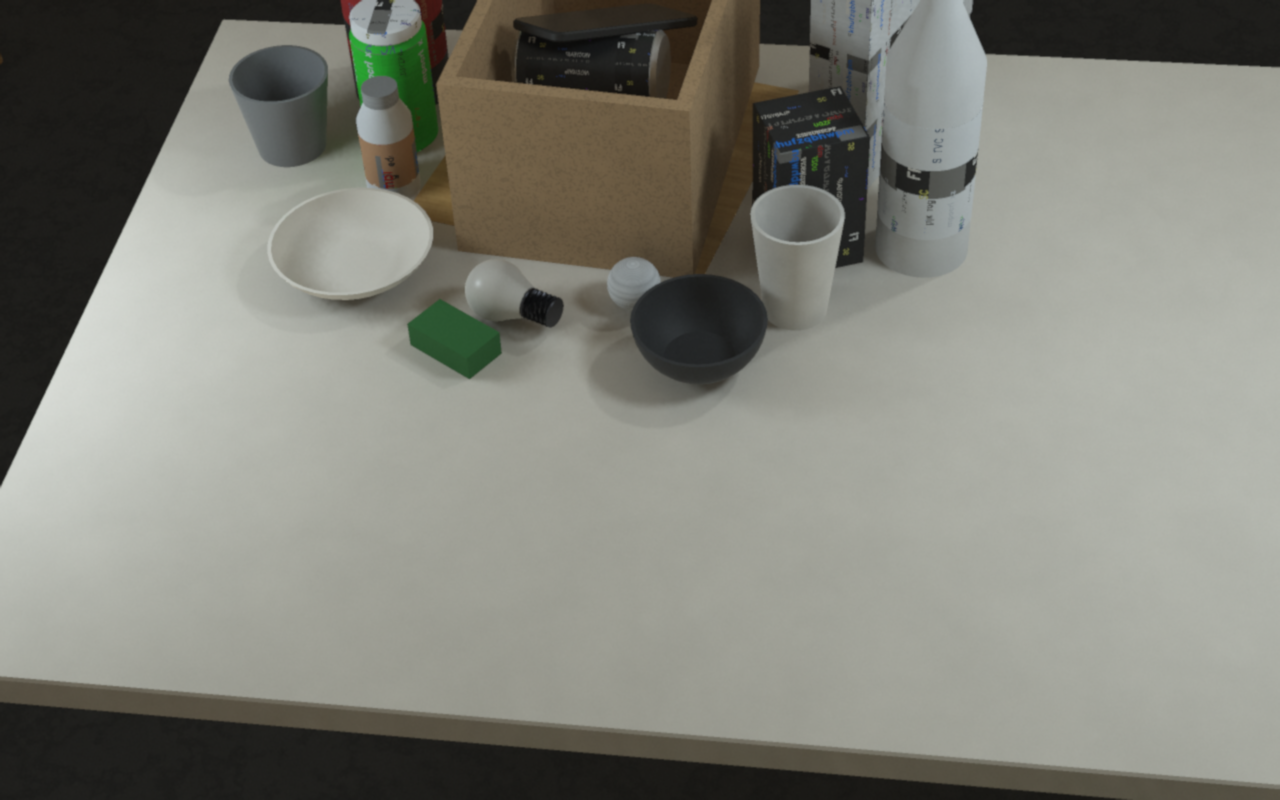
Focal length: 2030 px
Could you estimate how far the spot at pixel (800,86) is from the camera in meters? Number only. 1.84
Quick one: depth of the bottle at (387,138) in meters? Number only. 1.70
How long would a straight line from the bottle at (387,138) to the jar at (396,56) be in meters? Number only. 0.07
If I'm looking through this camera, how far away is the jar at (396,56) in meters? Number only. 1.71
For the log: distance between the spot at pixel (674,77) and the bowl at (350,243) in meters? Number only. 0.35
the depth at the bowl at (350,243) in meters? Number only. 1.70
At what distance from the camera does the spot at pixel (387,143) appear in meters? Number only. 1.70
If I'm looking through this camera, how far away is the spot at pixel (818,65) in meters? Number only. 1.66
